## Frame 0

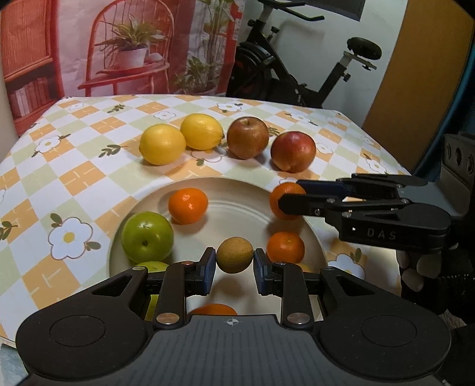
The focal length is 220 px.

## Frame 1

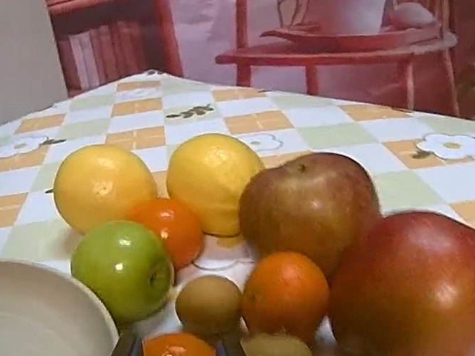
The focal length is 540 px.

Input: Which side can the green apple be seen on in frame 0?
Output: left
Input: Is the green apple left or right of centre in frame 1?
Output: left
